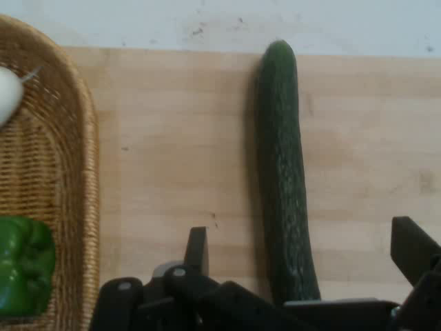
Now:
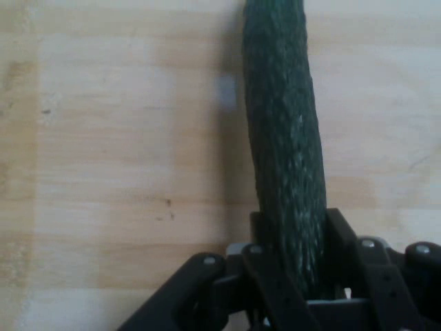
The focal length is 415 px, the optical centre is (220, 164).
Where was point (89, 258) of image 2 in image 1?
[160, 254]
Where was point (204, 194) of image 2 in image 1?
[239, 210]
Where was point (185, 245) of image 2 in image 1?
[226, 247]
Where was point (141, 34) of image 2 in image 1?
[191, 88]
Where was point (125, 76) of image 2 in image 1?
[180, 121]
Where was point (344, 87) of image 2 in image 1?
[343, 128]
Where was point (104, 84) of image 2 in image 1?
[165, 127]
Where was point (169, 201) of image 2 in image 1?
[214, 214]
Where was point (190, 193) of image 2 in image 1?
[229, 209]
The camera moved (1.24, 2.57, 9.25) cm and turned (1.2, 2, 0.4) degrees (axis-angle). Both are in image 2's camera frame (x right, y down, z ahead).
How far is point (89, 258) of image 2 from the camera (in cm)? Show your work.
Match in image 1: (160, 254)
Lens distortion: small
Without the rotation = (160, 254) rotated by (-1.2, -2, -0.4) degrees = (145, 264)
Shift in x = 145 - 89 = 56 px
Pixels from centre = 145 - 220 = -75 px
Depth = (focal length × move right - pixels from centre × move ahead) / shift = (415 × 1.24 - (-75) × 9.25) / 56 = (514.6 - (-693.75)) / 56 = 1208.35 / 56 = 21.6 cm
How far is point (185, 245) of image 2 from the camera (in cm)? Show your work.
Match in image 1: (226, 247)
Lens distortion: small
Without the rotation = (226, 247) rotated by (-1.2, -2, -0.4) degrees = (212, 256)
Shift in x = 212 - 185 = 27 px
Pixels from centre = 212 - 220 = -8 px
Depth = (focal length × move right - pixels from centre × move ahead) / shift = (415 × 1.24 - (-8) × 9.25) / 27 = (514.6 - (-74)) / 27 = 588.6 / 27 = 21.8 cm
